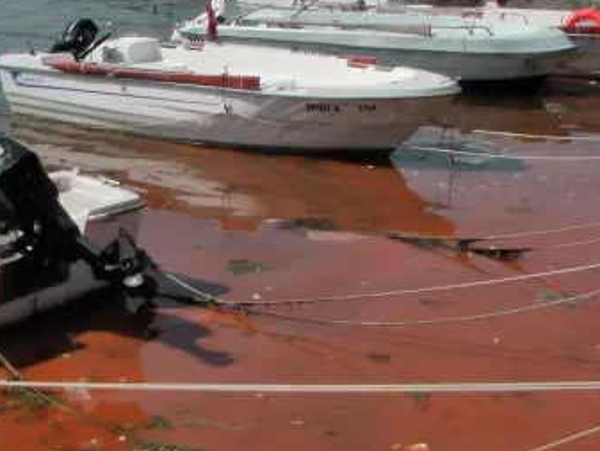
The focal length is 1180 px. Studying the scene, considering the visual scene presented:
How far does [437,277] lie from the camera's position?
993cm

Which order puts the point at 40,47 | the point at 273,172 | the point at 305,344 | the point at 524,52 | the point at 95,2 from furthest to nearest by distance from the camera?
the point at 95,2
the point at 40,47
the point at 524,52
the point at 273,172
the point at 305,344

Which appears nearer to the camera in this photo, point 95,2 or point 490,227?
point 490,227

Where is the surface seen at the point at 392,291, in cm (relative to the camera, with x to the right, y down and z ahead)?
(75, 53, 956)

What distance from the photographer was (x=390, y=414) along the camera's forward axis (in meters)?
7.34

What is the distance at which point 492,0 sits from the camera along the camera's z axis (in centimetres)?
2369

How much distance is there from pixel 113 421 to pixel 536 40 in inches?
439

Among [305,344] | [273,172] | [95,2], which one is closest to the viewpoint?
[305,344]

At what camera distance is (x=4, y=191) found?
8.12 metres

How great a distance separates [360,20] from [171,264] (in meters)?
8.59

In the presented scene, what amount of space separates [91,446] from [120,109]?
805cm

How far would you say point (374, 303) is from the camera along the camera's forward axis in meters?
9.26

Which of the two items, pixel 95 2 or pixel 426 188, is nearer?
pixel 426 188

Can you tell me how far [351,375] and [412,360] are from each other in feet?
1.58

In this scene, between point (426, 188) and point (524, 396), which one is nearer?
point (524, 396)

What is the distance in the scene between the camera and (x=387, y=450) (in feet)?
22.6

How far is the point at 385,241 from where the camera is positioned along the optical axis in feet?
35.9

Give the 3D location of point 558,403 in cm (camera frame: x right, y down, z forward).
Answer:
(163, 113, 740)

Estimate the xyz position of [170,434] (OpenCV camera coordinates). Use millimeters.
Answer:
(-776, 1251, 7193)

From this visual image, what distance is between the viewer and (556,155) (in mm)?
14055

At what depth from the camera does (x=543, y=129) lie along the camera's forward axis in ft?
51.9

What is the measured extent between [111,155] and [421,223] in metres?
4.47

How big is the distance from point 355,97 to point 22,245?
5.55 metres
